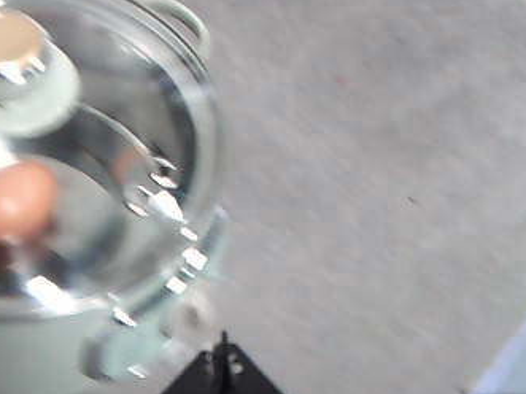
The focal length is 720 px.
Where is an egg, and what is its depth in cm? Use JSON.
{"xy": [13, 199], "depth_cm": 41.8}
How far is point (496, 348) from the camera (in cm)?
54.0
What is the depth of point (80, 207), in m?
0.473
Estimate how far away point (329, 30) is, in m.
0.693
